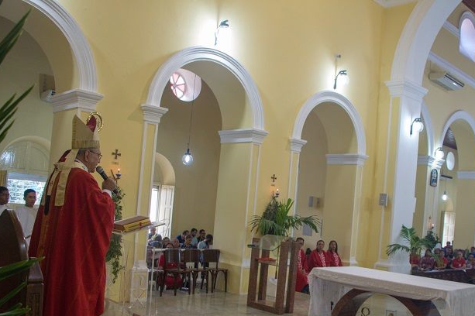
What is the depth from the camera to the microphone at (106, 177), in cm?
416.0
